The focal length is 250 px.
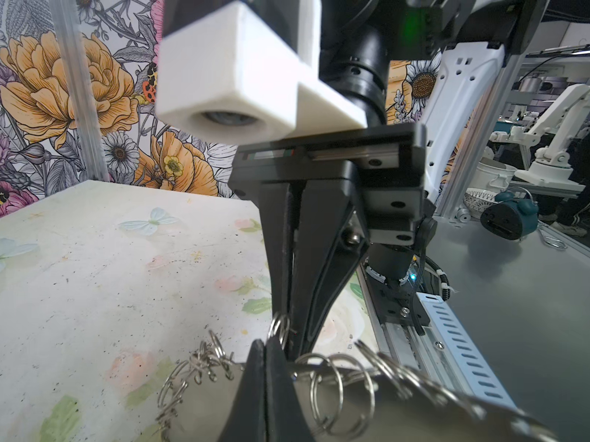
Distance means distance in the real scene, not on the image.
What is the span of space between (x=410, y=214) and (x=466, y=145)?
26.13 inches

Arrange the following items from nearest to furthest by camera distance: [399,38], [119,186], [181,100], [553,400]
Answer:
[181,100] < [399,38] < [553,400] < [119,186]

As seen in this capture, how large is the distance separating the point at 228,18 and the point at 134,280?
1.321 feet

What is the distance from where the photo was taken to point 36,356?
24.2 cm

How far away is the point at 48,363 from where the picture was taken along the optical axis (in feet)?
0.786

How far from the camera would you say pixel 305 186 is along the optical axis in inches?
4.72

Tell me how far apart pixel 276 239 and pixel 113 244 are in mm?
441

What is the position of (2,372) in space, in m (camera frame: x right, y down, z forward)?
(-0.298, 0.146, 0.224)

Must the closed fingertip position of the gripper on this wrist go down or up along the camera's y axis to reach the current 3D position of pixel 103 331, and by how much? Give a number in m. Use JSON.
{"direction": "down", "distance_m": 0.078}

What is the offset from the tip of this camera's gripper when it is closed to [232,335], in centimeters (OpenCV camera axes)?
(-6.7, 8.6, 21.4)

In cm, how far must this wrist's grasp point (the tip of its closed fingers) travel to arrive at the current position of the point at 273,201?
6.4

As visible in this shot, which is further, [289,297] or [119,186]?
[119,186]

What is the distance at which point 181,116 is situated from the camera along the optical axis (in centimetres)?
6.2

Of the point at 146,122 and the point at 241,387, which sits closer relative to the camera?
the point at 241,387

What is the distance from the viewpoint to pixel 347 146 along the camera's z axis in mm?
121

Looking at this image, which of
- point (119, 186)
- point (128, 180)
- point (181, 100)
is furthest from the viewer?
point (128, 180)

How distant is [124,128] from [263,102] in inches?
31.43

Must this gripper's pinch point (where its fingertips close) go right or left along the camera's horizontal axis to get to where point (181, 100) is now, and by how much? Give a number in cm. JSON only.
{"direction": "left", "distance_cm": 1.6}

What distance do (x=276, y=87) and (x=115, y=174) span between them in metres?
0.864

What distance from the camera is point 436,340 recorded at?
35.6 cm

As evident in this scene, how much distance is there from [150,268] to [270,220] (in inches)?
13.82

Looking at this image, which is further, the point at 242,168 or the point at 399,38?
the point at 399,38

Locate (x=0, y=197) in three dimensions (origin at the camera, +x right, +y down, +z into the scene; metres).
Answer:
(-0.633, -0.046, 0.461)

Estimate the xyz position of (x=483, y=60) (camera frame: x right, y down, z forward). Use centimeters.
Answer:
(23.7, -19.2, 34.0)

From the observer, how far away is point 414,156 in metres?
0.110

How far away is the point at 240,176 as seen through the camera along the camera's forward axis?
5.29 inches

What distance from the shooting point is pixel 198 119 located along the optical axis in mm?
69
